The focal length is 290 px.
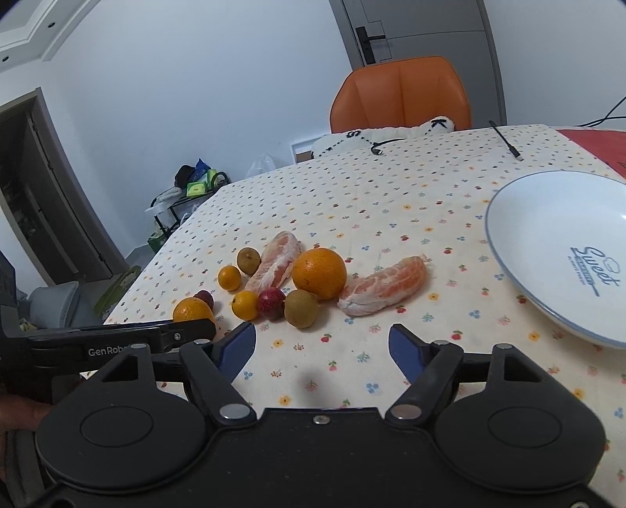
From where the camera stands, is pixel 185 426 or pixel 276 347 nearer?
pixel 185 426

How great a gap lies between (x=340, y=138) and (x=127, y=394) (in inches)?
36.84

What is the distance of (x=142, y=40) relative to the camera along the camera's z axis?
1.314 m

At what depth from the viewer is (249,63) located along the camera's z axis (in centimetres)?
145.0

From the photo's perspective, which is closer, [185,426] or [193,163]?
[185,426]

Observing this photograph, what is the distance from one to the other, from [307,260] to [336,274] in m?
0.023

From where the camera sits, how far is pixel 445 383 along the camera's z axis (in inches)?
2.64

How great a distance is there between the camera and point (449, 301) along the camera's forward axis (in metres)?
0.193

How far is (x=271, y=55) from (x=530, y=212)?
1.738m

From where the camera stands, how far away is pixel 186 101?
5.290 feet

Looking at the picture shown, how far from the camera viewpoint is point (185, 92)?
1.575 metres

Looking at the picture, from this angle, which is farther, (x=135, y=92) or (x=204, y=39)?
(x=135, y=92)

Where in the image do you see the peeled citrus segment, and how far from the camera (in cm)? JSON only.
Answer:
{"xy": [385, 285], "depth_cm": 19.7}

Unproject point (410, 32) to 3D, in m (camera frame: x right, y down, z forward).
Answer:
(0.500, -1.262, 1.221)

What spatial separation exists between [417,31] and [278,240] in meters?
1.653

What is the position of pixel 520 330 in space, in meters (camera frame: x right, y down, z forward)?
(0.128, 0.046, 0.152)

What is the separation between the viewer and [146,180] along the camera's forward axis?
2007 mm

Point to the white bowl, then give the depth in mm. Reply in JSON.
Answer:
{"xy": [548, 219], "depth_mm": 202}

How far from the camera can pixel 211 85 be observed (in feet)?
5.070

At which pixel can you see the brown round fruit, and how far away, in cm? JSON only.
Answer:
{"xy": [301, 308], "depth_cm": 20.6}
